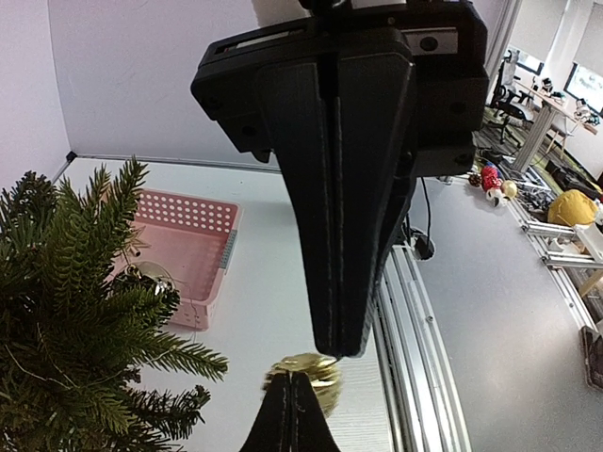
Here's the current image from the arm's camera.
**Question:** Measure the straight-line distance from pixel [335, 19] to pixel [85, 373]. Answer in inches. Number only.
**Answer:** 7.2

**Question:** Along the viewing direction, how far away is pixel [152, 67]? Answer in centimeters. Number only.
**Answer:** 61.0

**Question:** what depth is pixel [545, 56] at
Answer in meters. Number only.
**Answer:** 3.509

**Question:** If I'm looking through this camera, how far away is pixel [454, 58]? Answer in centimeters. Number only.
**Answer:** 8.8

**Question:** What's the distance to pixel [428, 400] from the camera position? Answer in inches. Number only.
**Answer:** 15.3

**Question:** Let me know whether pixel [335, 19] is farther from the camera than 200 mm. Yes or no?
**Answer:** no

